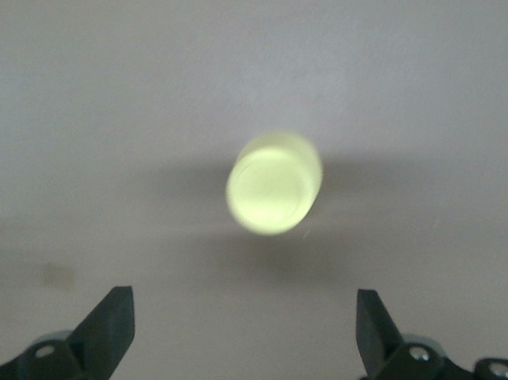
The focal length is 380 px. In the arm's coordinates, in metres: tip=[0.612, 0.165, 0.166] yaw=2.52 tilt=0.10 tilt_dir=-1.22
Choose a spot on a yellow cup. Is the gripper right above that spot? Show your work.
Yellow cup: at (275, 180)
Where the gripper would land: (275, 216)
Error right in the image ≈ 0.006 m
Error up in the image ≈ 0.041 m
Image right, in the arm's axes = (cos(yaw), sin(yaw)) = (cos(2.52), sin(2.52)) = (-0.813, 0.582)
Image up, in the arm's axes = (-sin(yaw), cos(yaw)) = (-0.582, -0.813)
Move = error right × image right + error up × image up = 0.006 × (-0.813, 0.582) + 0.041 × (-0.582, -0.813) = (-0.029, -0.030) m
Target = tip + move = (0.612, 0.165) + (-0.029, -0.030) = (0.583, 0.135) m
Distance to move = √((-0.029)² + (-0.030)²) = 0.042 m
Lined up (within 0.02 m)? 0.042 ≥ 0.02, so no
